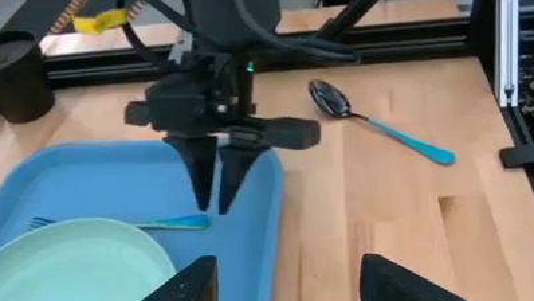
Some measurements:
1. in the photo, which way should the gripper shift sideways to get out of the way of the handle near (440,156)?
left
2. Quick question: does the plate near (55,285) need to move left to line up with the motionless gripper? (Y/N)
N
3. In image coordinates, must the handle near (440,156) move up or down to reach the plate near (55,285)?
down
